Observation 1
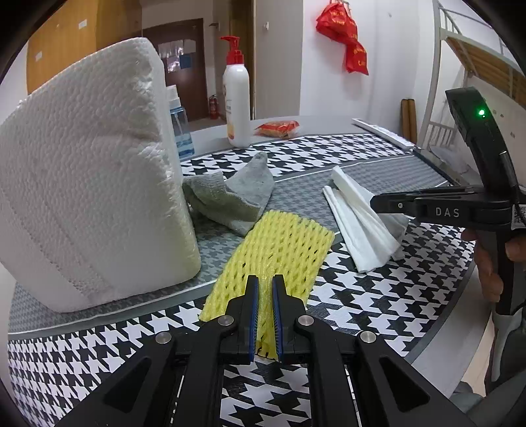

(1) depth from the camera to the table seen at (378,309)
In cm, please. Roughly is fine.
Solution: ~13 centimetres.
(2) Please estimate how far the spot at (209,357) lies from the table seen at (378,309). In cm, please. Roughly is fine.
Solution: ~13 centimetres.
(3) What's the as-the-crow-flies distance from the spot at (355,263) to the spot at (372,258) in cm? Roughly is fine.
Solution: ~2 centimetres.
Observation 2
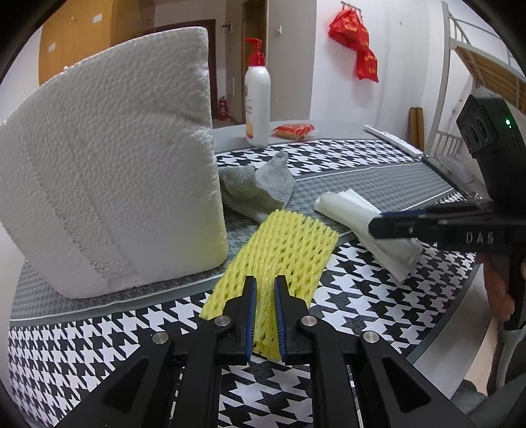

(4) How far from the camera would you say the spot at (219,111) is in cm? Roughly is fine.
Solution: ~317 centimetres.
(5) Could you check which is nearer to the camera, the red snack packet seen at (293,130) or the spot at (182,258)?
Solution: The spot at (182,258).
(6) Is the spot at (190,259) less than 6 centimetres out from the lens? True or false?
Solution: False.
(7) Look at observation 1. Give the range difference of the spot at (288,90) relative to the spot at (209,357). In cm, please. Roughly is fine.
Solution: ~120 centimetres.
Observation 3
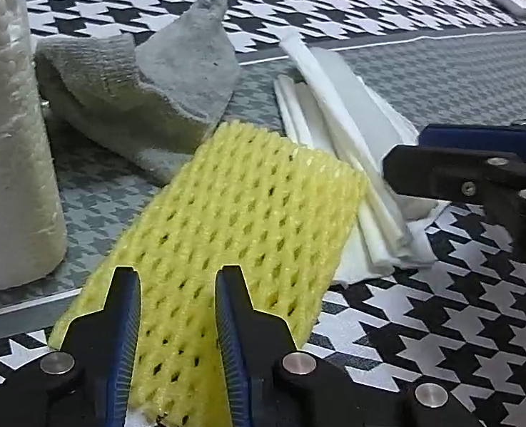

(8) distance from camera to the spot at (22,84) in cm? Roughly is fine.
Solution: ~8 centimetres.
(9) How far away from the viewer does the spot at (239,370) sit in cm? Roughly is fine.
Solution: ~8 centimetres.
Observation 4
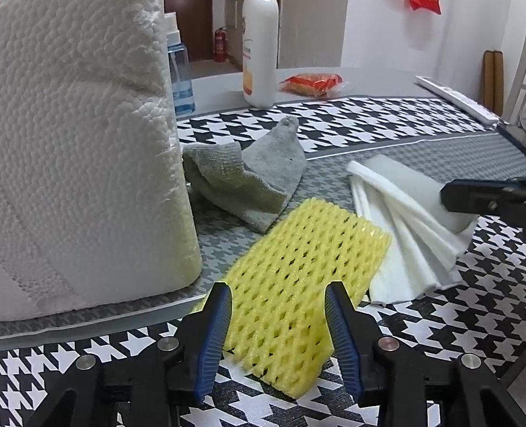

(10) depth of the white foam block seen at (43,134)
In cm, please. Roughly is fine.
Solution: ~7 centimetres.
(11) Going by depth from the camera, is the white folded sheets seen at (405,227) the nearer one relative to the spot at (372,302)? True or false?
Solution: False.
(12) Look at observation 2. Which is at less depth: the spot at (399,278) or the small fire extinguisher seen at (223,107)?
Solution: The spot at (399,278).
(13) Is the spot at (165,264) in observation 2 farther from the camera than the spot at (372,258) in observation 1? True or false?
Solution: False.
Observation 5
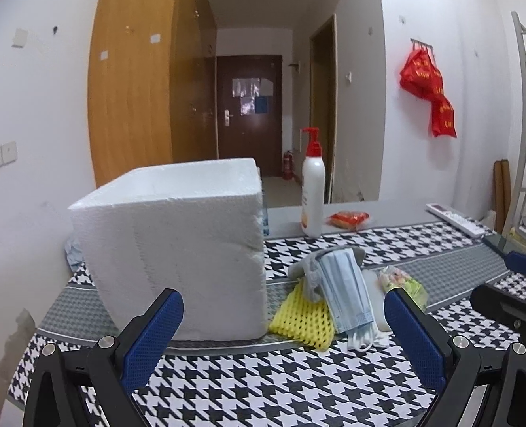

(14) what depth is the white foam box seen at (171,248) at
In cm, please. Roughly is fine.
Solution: ~19 centimetres.
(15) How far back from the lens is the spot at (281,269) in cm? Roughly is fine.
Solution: ~36 centimetres.
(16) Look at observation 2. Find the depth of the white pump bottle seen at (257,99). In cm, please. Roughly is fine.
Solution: ~28 centimetres.
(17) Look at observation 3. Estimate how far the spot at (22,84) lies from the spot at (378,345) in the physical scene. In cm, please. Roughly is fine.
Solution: ~13 centimetres.
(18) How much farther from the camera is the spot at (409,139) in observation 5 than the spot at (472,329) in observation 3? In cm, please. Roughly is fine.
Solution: 115 centimetres.
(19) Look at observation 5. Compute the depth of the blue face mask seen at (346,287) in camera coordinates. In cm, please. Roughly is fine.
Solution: ~24 centimetres.
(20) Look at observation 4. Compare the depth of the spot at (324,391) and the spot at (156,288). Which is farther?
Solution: The spot at (156,288).
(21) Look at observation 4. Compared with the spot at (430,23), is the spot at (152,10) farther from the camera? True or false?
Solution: False.
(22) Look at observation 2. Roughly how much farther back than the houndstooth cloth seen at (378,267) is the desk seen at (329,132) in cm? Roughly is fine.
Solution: ~27 centimetres.
